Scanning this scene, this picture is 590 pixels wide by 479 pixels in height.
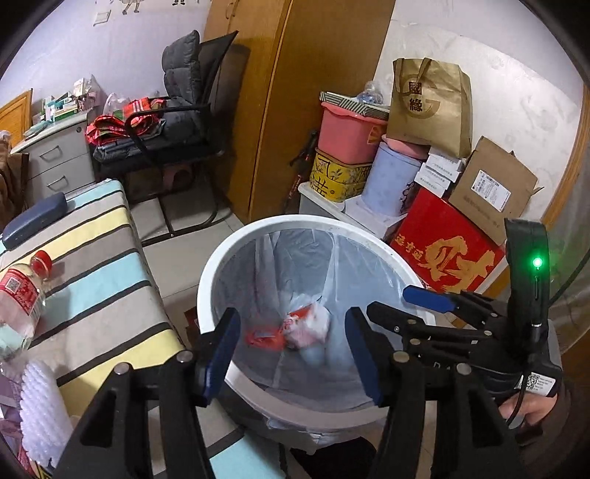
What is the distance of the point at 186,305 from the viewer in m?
0.703

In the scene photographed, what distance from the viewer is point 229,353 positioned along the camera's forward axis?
93mm

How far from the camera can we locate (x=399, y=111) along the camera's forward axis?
57.5cm

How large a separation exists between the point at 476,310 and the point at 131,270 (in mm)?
323

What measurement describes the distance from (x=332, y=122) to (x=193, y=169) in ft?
2.680

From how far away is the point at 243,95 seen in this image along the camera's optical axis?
66.6 cm

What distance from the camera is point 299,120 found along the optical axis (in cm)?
74.1

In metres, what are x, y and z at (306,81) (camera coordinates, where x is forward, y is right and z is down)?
(0.625, 0.053, -0.602)

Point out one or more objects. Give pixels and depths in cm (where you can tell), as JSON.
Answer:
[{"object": "red box", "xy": [442, 254], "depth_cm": 68.5}, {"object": "red-labelled bottle", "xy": [20, 299]}, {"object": "striped table", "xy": [107, 273], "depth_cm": 17.4}, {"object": "brown paper bag", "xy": [429, 101], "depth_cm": 46.4}]

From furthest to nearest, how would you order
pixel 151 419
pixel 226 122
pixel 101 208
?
pixel 226 122 → pixel 101 208 → pixel 151 419

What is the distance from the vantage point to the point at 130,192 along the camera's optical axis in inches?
39.12

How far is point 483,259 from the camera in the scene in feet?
1.856

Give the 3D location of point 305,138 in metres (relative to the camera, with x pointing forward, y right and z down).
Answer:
(0.820, 0.056, -0.461)

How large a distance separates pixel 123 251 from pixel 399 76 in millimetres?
804

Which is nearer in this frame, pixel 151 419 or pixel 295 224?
pixel 151 419

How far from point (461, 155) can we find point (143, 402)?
0.812m

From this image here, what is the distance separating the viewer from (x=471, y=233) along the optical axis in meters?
0.575
